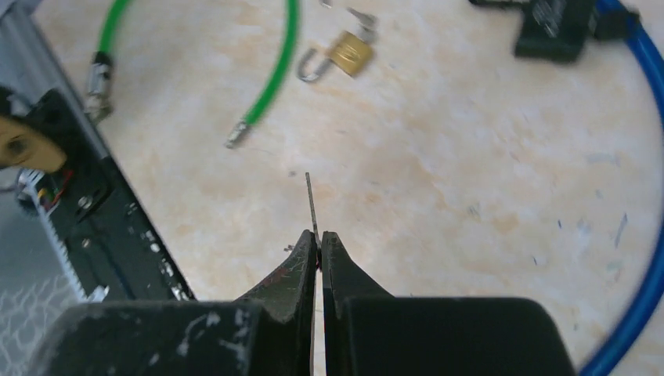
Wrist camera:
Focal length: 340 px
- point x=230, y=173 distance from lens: 0.36 m
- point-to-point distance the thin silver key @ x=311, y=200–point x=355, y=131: 0.08 m
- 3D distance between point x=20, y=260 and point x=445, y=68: 0.57 m
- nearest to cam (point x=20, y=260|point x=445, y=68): Point x=445, y=68
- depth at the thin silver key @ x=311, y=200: 0.33 m
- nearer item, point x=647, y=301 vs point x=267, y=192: Point x=647, y=301
